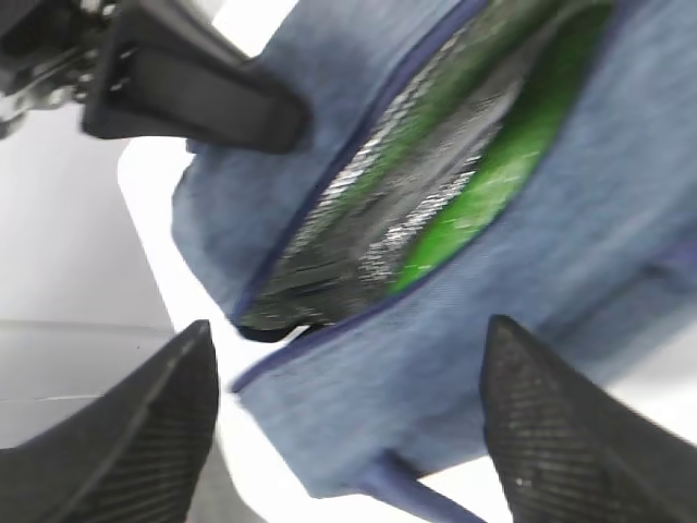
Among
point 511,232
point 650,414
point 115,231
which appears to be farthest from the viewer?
point 115,231

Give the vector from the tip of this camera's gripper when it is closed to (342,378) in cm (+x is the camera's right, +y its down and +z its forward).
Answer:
(-0.2, 1.8, 5.0)

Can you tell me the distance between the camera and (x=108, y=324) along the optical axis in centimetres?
85.6

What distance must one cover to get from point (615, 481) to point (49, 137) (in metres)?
0.677

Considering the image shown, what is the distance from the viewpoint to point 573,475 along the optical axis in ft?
0.251

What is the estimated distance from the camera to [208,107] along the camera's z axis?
0.185 m

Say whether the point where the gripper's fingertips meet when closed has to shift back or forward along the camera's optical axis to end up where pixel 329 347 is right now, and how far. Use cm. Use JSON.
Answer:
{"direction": "forward", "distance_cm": 5.1}

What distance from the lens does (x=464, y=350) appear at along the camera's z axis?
6.15 inches

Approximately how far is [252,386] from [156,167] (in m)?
0.453

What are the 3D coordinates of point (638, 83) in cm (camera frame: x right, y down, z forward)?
(7.2, -4.0, 13.5)

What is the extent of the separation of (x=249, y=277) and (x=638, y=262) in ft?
0.452

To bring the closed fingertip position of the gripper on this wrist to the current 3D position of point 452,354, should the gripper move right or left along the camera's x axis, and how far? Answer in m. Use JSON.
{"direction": "right", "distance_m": 0.031}

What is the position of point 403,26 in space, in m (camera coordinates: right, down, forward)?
(0.014, -0.059, 0.148)

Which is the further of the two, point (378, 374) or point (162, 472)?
point (378, 374)

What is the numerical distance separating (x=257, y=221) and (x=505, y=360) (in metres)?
0.126

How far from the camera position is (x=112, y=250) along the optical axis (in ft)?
2.505

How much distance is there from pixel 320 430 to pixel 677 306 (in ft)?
0.360

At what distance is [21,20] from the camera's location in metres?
0.170

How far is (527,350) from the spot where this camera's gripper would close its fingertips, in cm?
4.0

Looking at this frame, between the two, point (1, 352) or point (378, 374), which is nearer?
point (378, 374)

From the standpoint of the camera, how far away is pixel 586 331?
14.6cm

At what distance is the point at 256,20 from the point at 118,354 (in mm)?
652

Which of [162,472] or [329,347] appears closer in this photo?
[162,472]

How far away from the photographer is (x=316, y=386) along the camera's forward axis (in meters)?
0.174

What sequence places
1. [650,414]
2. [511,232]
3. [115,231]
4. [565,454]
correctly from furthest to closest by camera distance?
[115,231] → [650,414] → [511,232] → [565,454]

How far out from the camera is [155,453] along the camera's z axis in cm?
8.6

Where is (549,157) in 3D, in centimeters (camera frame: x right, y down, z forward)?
(5.6, -2.4, 15.3)
